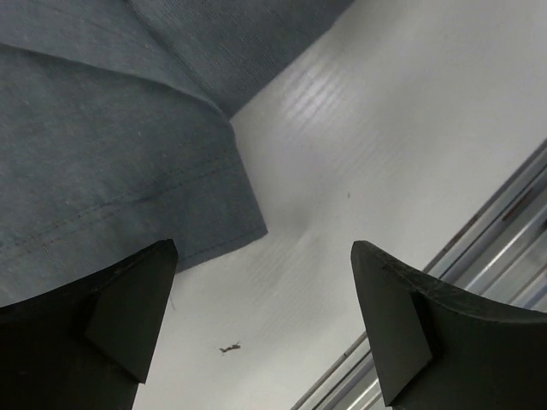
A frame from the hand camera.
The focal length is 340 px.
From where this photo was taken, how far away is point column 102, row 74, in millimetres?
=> ~128 millimetres
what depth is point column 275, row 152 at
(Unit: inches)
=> ~6.5 inches
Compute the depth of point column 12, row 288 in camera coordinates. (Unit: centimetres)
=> ~14.7 centimetres
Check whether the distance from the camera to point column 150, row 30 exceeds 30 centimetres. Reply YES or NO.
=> NO
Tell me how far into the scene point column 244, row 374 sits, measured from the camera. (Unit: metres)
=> ~0.213 metres
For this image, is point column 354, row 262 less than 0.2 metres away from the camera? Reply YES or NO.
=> YES
